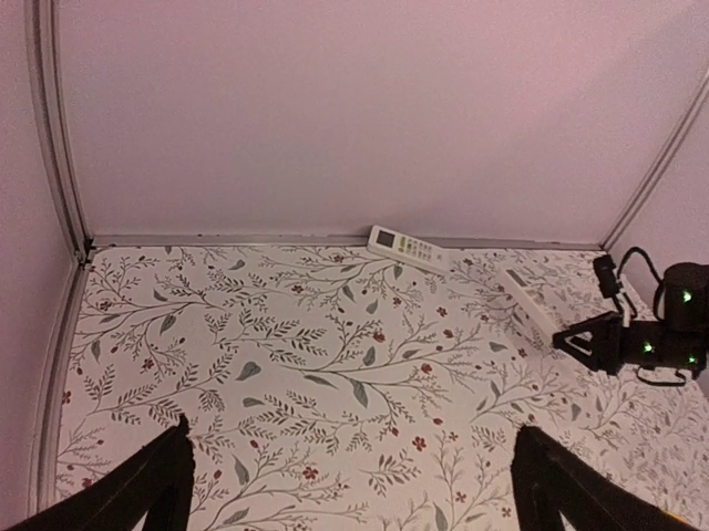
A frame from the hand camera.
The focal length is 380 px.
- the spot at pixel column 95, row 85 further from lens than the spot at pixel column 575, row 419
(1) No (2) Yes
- (1) No
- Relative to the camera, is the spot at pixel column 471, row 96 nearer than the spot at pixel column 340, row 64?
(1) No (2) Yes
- (1) No
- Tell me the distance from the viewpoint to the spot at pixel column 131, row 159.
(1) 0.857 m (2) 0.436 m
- (2) 0.436 m
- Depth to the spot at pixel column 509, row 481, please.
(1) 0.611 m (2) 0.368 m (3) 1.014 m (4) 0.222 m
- (2) 0.368 m
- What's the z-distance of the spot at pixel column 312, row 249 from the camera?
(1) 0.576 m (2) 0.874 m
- (1) 0.576 m
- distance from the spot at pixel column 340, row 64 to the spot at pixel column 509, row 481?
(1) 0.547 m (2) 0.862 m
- (1) 0.547 m
